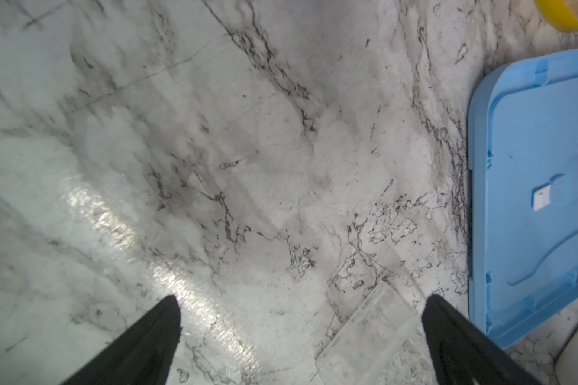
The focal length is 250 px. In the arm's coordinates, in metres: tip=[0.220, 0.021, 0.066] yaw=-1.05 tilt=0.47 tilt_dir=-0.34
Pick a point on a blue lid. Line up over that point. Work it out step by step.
Blue lid: pixel (558, 121)
Going straight down, the gripper lands at: (260, 240)
Error right in the picture ≈ 0.284 m
Error up in the picture ≈ 0.069 m
Picture right, in the arm's axes = (cos(yaw), sin(yaw)) = (cos(-1.05), sin(-1.05)) = (0.498, -0.867)
Picture up, in the arm's axes = (-sin(yaw), cos(yaw)) = (0.867, 0.498)
Move = error right × picture right + error up × picture up = 0.284 × (0.498, -0.867) + 0.069 × (0.867, 0.498) = (0.201, -0.212) m
Target = tip + move = (0.220, 0.021) + (0.201, -0.212) = (0.421, -0.191) m
Length of the move = √(0.201² + (-0.212)²) = 0.292 m
Already lined up (within 0.02 m)? 0.292 ≥ 0.02, so no
